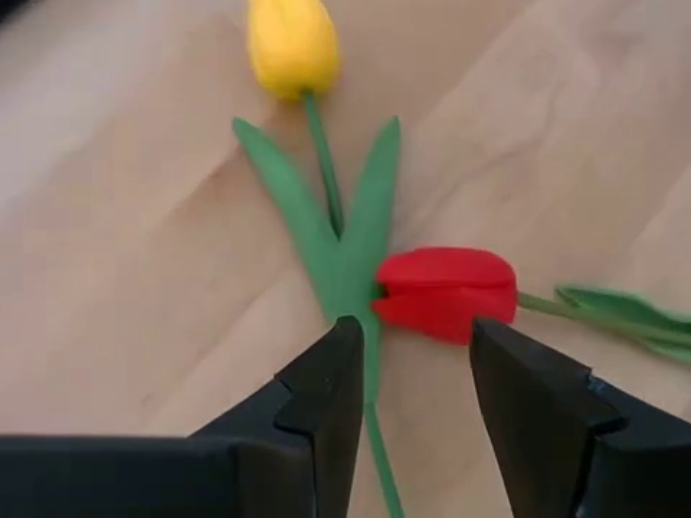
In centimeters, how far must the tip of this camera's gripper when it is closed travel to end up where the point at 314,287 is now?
6.4

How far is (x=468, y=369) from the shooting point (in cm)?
15.9

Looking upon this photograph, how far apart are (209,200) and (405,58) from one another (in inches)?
3.83

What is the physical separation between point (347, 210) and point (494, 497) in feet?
0.36

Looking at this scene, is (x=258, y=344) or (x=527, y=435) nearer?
(x=527, y=435)

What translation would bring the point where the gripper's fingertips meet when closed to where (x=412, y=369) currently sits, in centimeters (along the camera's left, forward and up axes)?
(-0.7, 5.1, -1.8)

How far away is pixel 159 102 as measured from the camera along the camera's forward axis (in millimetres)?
189

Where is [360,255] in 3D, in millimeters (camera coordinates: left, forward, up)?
(-5, 159, 1)

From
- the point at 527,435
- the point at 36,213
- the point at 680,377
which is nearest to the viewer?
the point at 527,435

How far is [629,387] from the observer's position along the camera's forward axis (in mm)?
155

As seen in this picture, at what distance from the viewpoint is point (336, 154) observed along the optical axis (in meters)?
0.18

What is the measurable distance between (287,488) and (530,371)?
0.04 metres

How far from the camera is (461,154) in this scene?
0.587 feet

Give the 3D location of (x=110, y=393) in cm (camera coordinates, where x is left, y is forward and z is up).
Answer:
(8.0, 16.2, -4.6)

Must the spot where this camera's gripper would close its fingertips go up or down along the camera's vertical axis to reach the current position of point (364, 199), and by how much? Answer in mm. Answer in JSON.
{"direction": "up", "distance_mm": 41}

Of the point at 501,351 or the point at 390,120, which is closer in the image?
the point at 501,351

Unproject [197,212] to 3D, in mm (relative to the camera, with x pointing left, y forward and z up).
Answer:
(55, 177, 17)

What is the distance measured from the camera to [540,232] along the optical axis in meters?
0.17

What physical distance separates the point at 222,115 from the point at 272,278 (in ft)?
0.23

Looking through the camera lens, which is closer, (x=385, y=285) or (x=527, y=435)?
(x=527, y=435)

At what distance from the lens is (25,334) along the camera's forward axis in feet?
0.55

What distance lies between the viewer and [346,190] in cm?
17.7

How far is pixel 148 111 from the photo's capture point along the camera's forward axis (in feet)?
0.62

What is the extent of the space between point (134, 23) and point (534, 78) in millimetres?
167

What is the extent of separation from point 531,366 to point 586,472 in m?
0.02

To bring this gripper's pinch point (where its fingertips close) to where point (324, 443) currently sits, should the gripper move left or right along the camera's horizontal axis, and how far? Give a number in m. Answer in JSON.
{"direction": "left", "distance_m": 0.019}

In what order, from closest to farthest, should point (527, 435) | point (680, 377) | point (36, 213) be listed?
point (527, 435) < point (680, 377) < point (36, 213)
